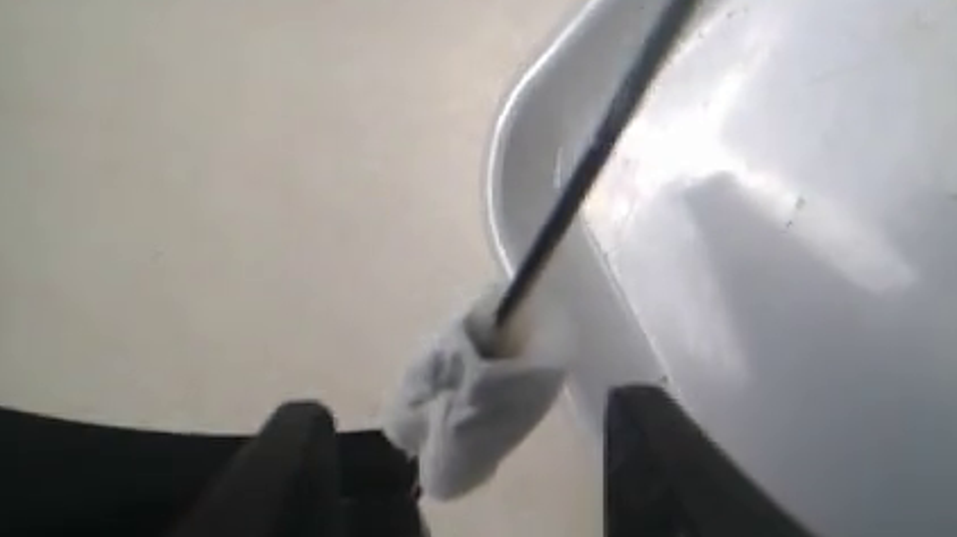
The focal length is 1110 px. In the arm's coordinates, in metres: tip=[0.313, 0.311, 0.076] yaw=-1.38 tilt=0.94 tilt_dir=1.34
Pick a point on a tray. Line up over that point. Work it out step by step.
Tray: at (919, 363)
Spot straight below the gripper: (914, 391)
Offset right in the image ≈ 0.001 m
Offset up in the image ≈ 0.005 m
Image right, in the arm's axes = (cos(yaw), sin(yaw)) = (cos(-1.38), sin(-1.38)) = (0.190, -0.982)
Image up, in the arm's axes = (-sin(yaw), cos(yaw)) = (0.982, 0.190)
Move = offset right · image right + offset up · image up = 0.001 · (0.190, -0.982) + 0.005 · (0.982, 0.190) = (0.005, 0.000) m
New position = tip + move = (0.313, 0.311) + (0.005, 0.000) = (0.318, 0.311) m
Length of the move = √(0.005² + 0.000²) = 0.005 m
Lined up before moving (within 0.02 m)? 0.005 < 0.02, so yes
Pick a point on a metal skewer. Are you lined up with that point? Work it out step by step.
Metal skewer: at (663, 28)
Spot straight below the gripper: (914, 391)
Offset right in the image ≈ -0.052 m
Offset up in the image ≈ 0.062 m
Image right, in the arm's axes = (cos(yaw), sin(yaw)) = (cos(-1.38), sin(-1.38)) = (0.190, -0.982)
Image up, in the arm's axes = (-sin(yaw), cos(yaw)) = (0.982, 0.190)
Move = offset right · image right + offset up · image up = -0.052 · (0.190, -0.982) + 0.062 · (0.982, 0.190) = (0.051, 0.063) m
New position = tip + move = (0.313, 0.311) + (0.051, 0.063) = (0.364, 0.374) m
Length of the move = √(0.051² + 0.063²) = 0.081 m
Lined up (within 0.02 m)? 0.081 ≥ 0.02, so no
